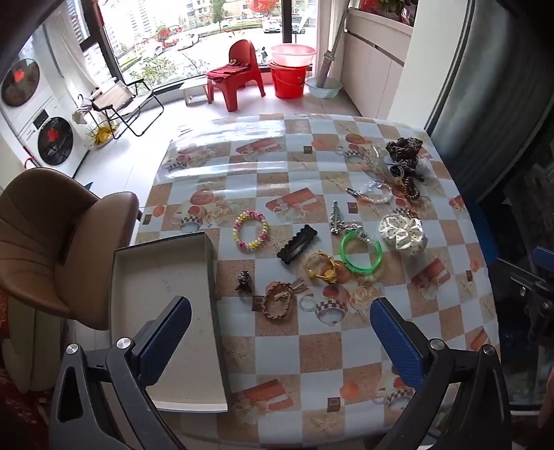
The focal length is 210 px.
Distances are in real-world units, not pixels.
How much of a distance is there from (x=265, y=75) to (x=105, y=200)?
181.2cm

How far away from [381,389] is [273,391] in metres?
0.172

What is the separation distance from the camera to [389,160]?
45.3 centimetres

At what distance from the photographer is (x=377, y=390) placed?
249 mm

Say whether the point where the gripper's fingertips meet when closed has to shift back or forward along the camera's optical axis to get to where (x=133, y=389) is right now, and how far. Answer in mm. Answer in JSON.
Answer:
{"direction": "back", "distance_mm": 89}

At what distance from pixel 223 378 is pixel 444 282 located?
0.424 metres

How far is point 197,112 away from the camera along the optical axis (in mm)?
1548

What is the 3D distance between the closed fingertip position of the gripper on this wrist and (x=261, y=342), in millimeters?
211

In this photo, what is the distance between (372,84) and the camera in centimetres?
101.6

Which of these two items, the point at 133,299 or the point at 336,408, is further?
the point at 133,299

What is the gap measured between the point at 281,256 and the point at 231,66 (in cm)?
183.9

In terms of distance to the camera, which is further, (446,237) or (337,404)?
(446,237)

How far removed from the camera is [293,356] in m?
0.286

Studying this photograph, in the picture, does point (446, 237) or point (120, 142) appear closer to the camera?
point (446, 237)

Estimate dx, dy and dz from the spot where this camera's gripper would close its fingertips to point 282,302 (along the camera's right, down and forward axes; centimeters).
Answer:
(0.5, 6.8, 19.5)

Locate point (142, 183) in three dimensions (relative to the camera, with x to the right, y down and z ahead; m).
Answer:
(-0.936, -0.366, 1.216)

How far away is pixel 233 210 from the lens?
403 mm

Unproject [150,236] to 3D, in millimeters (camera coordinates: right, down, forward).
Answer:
(-267, 0, 384)

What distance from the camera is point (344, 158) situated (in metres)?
0.457

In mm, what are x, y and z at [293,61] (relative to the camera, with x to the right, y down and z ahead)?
(105, -1319, 1207)

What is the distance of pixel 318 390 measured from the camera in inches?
10.19

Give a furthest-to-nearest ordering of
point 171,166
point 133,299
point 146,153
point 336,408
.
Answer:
point 146,153
point 171,166
point 133,299
point 336,408

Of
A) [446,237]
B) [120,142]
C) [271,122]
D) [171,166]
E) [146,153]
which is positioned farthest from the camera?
[120,142]

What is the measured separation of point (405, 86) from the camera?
0.577 metres

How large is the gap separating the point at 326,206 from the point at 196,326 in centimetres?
31.6

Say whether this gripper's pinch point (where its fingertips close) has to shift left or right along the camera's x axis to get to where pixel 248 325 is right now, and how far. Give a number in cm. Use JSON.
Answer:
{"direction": "left", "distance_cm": 4.9}
